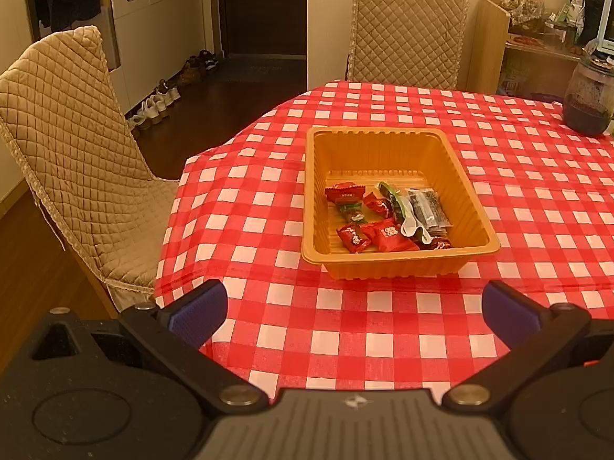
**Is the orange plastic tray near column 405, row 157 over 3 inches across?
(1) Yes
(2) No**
(1)

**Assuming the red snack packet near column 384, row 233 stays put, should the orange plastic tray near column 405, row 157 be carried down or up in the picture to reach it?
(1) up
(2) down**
(2)

